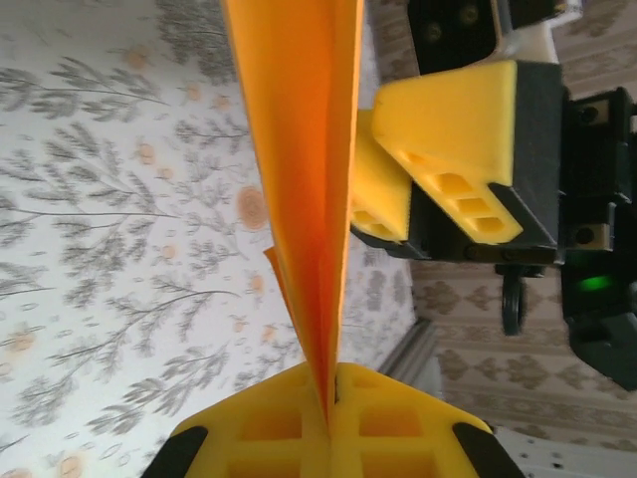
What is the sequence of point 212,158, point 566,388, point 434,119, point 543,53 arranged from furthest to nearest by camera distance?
point 566,388, point 212,158, point 543,53, point 434,119

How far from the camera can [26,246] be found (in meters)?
0.197

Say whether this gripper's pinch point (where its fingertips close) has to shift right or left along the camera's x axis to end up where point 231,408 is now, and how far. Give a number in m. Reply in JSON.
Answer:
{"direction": "left", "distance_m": 0.018}

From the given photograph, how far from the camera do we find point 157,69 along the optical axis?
271 mm

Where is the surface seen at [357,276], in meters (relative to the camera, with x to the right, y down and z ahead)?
(0.047, 0.048, 0.505)

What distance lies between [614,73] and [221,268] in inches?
23.27

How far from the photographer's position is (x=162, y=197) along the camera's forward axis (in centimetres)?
26.7

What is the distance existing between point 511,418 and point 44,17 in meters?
0.848

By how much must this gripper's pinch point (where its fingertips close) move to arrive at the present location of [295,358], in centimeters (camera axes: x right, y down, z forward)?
(-2.8, 8.2, 28.5)

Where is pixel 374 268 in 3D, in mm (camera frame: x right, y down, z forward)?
(75, 41, 552)

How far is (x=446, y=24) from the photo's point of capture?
17.3cm

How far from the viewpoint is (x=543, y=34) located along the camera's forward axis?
0.159m

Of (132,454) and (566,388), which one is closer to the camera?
(132,454)

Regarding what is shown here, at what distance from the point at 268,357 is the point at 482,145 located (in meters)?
0.293

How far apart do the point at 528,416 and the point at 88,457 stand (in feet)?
2.395

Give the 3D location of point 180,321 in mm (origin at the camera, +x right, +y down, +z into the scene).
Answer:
(-99, 57, 272)

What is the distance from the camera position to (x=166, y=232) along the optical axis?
26.8cm

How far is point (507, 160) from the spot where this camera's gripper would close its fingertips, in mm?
72

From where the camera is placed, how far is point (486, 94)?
10.1cm

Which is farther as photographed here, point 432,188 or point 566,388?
point 566,388

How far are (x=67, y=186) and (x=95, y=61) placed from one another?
0.081m

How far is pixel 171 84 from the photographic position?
27.9 centimetres

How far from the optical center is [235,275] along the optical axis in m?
0.321

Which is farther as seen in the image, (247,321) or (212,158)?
(247,321)

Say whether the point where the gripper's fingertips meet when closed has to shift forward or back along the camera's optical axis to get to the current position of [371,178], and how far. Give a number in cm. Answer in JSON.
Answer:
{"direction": "forward", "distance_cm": 5.0}

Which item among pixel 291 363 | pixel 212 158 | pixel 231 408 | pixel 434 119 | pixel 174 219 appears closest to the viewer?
pixel 231 408

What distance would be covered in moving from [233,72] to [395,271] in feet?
1.297
